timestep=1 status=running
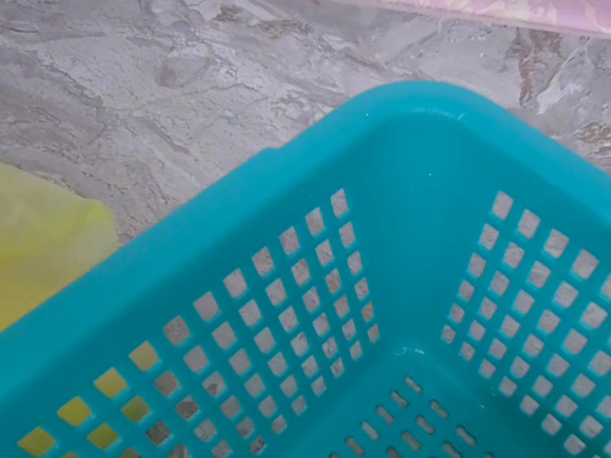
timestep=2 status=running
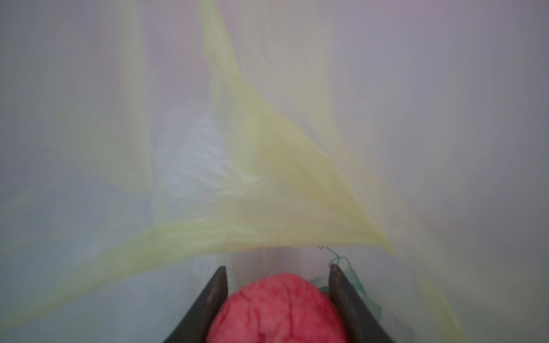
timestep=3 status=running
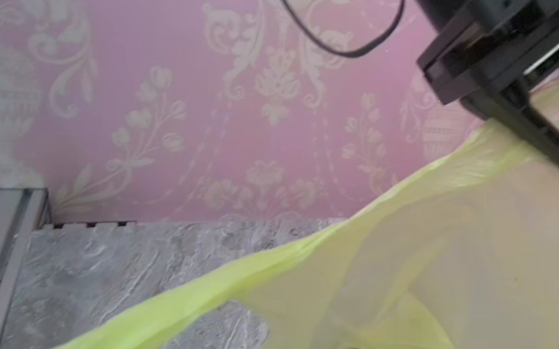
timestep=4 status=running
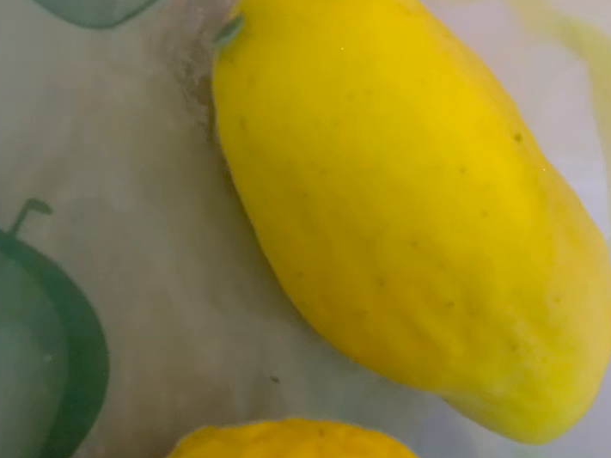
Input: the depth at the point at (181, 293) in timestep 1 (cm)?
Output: 15 cm
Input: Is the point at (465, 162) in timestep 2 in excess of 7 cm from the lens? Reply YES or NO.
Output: YES
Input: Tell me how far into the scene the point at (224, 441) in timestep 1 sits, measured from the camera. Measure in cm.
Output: 19 cm
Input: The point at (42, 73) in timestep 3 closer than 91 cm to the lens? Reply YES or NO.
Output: YES
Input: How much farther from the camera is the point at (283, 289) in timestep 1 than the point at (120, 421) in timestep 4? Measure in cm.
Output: 8 cm
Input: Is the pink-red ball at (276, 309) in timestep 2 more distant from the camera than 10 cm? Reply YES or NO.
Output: NO
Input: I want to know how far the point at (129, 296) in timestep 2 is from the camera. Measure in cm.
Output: 12 cm
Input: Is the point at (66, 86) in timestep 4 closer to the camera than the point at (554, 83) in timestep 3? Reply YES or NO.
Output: YES
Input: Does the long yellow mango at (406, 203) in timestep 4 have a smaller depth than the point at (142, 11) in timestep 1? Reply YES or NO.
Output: YES
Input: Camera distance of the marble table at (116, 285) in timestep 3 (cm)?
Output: 46 cm
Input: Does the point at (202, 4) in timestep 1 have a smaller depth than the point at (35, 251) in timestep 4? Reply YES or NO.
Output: NO
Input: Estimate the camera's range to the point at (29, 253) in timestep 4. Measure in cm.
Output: 9 cm
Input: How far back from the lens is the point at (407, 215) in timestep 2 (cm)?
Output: 13 cm
